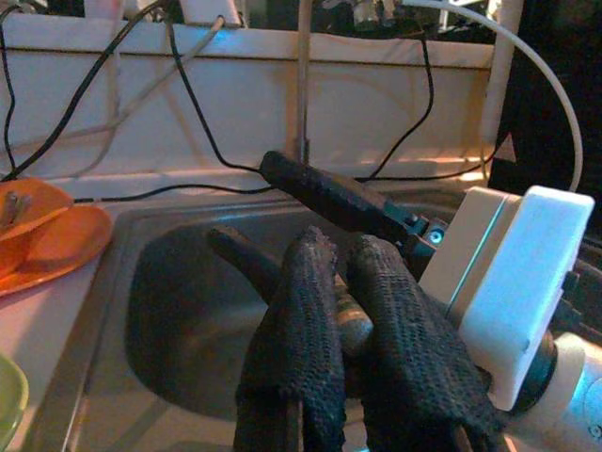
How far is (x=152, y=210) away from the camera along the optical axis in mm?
508

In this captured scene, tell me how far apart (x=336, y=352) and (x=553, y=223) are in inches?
3.03

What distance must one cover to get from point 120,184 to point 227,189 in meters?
0.15

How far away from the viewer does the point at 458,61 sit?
0.63m

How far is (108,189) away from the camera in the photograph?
1.753ft

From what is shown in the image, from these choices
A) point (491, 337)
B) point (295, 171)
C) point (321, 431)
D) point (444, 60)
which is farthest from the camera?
point (444, 60)

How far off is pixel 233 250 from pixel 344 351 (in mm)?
96

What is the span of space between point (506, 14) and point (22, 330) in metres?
0.66

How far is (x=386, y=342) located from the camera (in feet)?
0.21

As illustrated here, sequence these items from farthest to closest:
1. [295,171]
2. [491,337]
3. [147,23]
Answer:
[147,23], [295,171], [491,337]

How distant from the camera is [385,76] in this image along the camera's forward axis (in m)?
0.61

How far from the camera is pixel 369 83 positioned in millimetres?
603

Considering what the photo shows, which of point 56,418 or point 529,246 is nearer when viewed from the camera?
point 529,246

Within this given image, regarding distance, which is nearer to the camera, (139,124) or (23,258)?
(23,258)

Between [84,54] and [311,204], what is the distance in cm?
43.9

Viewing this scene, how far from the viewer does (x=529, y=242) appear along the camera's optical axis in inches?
4.02

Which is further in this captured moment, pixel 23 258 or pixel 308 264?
pixel 23 258

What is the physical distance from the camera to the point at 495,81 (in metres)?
0.57

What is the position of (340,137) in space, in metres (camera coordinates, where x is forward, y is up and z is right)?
(0.627, 0.146, 0.058)

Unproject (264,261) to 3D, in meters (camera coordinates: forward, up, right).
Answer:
(0.148, -0.014, -0.016)

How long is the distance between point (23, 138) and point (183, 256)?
250 millimetres

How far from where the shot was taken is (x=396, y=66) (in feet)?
1.99

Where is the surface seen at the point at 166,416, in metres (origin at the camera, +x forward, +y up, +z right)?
(0.205, -0.104, -0.076)
